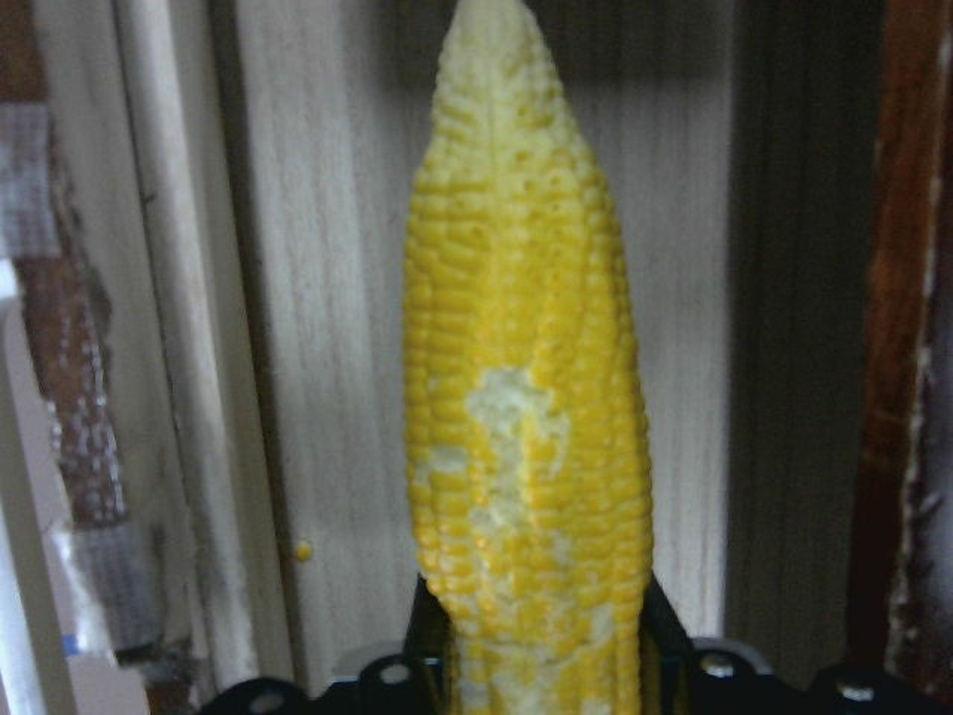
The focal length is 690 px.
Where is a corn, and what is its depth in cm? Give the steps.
Pixel: (527, 453)
Edges: (405, 362), (635, 353)
Apparent size = sqrt((635 - 405)**2 + (362 - 353)**2) = 230 px
Actual size ~ 4.1 cm
Depth = focal length * actual size / apparent size = 690 * 4.1 / 230 = 12.3 cm
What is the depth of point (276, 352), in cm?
19.1
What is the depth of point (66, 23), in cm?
10.8
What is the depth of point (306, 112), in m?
0.179
